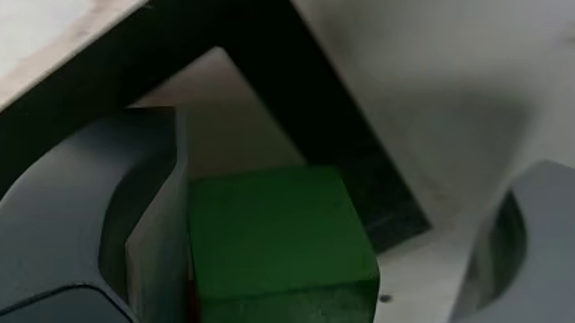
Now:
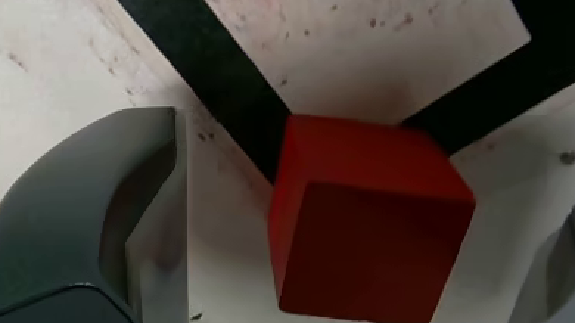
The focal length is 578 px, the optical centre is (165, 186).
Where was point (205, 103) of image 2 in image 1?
hidden
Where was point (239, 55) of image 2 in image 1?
hidden
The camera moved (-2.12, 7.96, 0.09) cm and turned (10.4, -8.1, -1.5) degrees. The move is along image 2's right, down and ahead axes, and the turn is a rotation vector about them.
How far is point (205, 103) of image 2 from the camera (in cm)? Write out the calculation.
Match in image 1: hidden, so can't triangulate
Estimated depth ≈ 16.6 cm
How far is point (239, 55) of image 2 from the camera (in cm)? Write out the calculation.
Match in image 1: hidden, so can't triangulate
Estimated depth ≈ 15.8 cm
